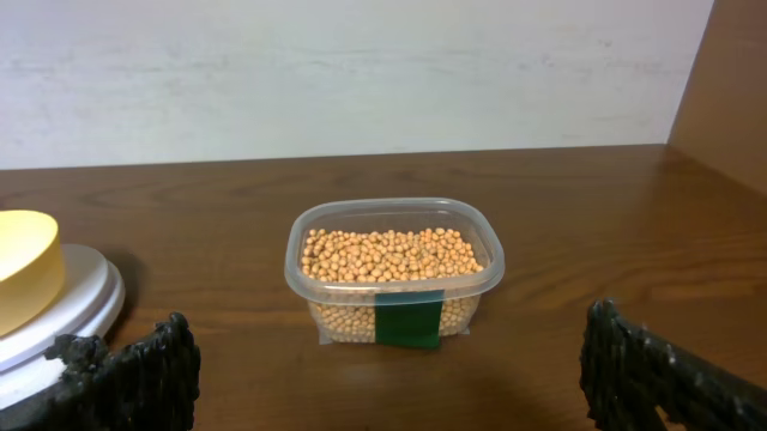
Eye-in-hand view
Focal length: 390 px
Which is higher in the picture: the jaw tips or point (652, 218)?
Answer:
point (652, 218)
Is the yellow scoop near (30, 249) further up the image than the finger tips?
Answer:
yes
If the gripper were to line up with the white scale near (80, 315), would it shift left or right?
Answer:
left
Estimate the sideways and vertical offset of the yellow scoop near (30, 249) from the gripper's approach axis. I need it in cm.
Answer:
left 25.3cm, then down 6.8cm
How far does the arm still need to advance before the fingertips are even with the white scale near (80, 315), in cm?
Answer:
approx. 15.2cm
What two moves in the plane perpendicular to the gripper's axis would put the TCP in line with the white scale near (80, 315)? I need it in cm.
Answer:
left 22.0cm, then down 11.4cm
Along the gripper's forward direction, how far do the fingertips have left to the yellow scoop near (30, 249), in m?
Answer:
approx. 0.168m
